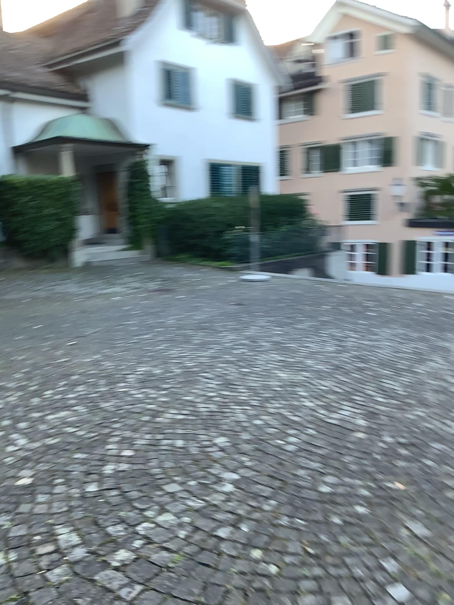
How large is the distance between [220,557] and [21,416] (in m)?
2.02

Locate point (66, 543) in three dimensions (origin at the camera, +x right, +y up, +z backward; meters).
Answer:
(-0.66, -1.03, -2.08)

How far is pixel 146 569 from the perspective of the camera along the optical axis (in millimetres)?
1931

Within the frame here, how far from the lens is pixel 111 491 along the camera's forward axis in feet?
8.20

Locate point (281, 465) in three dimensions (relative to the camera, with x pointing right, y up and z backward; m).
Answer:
(0.31, -0.96, -2.85)

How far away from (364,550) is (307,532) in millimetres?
252

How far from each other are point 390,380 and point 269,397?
1.22 meters

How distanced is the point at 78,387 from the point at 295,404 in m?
1.77

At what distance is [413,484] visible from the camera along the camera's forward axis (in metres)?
2.65

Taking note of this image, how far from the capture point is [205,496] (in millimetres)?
2479

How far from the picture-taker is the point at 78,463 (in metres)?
2.80

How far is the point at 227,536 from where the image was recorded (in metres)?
2.16

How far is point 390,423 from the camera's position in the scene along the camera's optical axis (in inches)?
139

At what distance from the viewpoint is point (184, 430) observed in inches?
130

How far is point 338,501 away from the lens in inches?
97.6

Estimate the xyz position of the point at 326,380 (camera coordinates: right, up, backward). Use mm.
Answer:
(896, -757, -4477)
